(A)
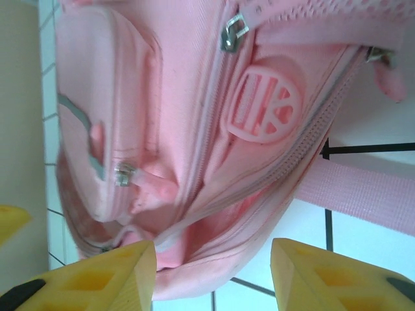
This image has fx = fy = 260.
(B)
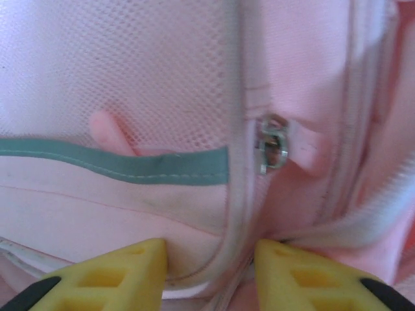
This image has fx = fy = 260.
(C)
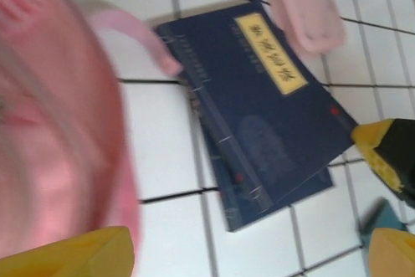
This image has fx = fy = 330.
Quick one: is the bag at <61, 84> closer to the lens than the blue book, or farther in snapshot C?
closer
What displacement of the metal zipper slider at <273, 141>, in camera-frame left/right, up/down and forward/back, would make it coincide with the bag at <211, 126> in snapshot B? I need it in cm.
1.9 to the left / 0.4 up / 0.0 back
